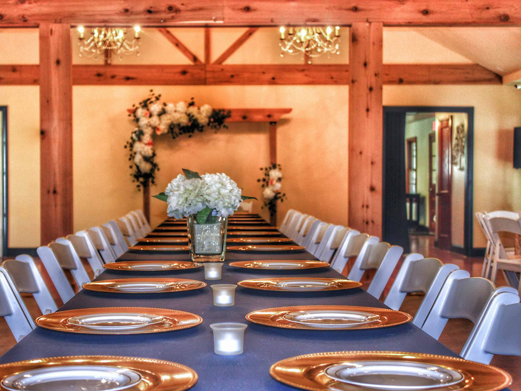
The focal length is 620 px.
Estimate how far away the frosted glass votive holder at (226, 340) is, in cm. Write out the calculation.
Edge pixels: (209, 325), (247, 325)
Actual size ≈ 7.8 cm
Size in pixels = 247 − 209 = 38 px
Depth = focal length × actual size / size in pixels = 620 × 7.8 / 38 = 127.3 cm
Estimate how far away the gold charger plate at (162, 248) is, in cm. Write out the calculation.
Edge pixels: (128, 248), (189, 248)
Actual size ≈ 35.3 cm
Size in pixels = 189 − 128 = 61 px
Depth = focal length × actual size / size in pixels = 620 × 35.3 / 61 = 358.8 cm
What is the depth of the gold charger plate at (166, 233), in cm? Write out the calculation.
Edge pixels: (147, 233), (187, 233)
Actual size ≈ 31.8 cm
Size in pixels = 187 − 147 = 40 px
Depth = focal length × actual size / size in pixels = 620 × 31.8 / 40 = 492.9 cm
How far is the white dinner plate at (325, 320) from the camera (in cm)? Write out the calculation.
Edge pixels: (284, 318), (379, 318)
Actual size ≈ 24.7 cm
Size in pixels = 379 − 284 = 95 px
Depth = focal length × actual size / size in pixels = 620 × 24.7 / 95 = 161.2 cm
